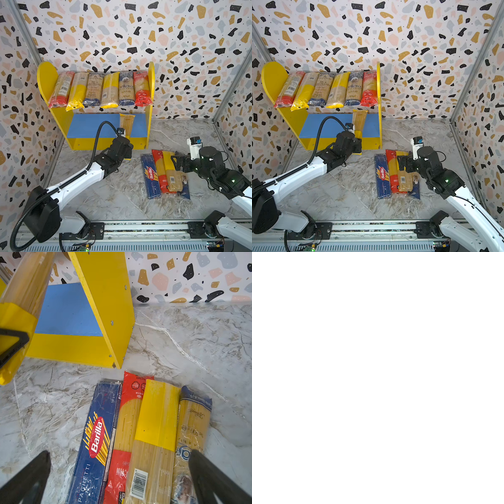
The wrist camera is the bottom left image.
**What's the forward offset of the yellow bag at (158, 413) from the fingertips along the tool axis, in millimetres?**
179 mm

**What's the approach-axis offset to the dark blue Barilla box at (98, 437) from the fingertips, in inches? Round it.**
7 in

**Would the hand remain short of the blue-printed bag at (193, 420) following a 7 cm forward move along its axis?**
Yes

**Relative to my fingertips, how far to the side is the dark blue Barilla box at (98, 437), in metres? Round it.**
0.05 m left

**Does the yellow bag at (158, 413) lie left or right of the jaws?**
Right

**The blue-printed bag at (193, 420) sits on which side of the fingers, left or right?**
Right

